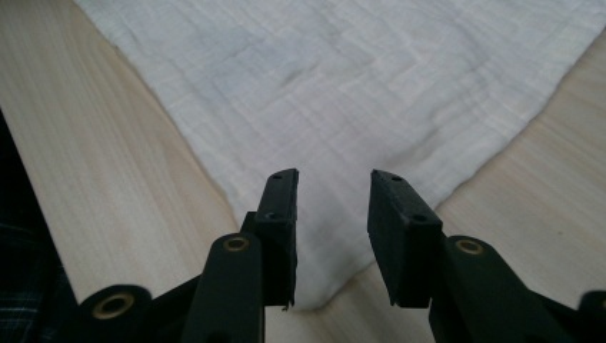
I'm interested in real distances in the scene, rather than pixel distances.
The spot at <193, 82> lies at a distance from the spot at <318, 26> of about 8.6 centimeters.
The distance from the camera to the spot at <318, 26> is 19.8 centimeters.
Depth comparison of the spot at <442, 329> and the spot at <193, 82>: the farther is the spot at <193, 82>.
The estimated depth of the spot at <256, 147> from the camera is 16.2 centimeters.
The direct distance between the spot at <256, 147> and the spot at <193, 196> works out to 4.0 centimeters.
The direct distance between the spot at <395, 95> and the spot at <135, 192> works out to 14.6 centimeters.
